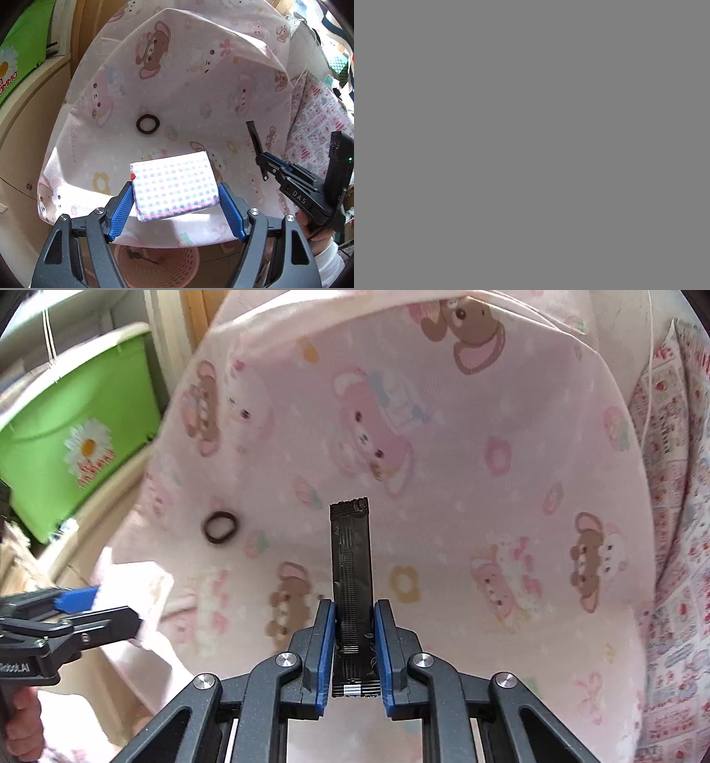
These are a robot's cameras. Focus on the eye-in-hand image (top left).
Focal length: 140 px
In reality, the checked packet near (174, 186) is 5.0 cm wide.
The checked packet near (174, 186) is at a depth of 10.6 cm.
